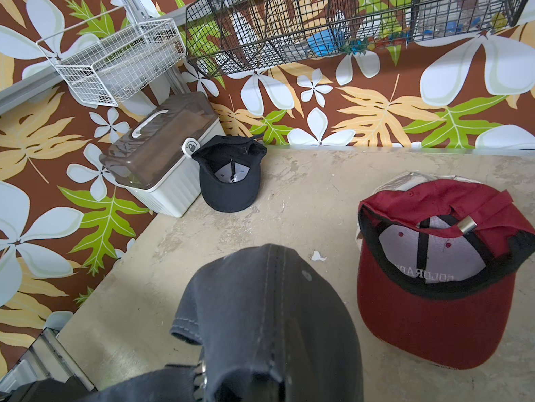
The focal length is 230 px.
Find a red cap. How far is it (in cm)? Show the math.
Pixel: (440, 283)
Edge pixels: (396, 346), (471, 179)
Span in the image = √((471 − 396)² + (346 − 179)²) = 183 px
True span ≈ 25.2 cm
Depth = focal length × true span / span in the image = 230 × 25.2 / 183 = 31.7 cm
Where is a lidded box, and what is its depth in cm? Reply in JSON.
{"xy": [165, 148], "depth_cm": 62.6}
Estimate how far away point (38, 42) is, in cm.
51.0
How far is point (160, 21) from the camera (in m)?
0.63
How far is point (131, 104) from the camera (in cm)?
69.3
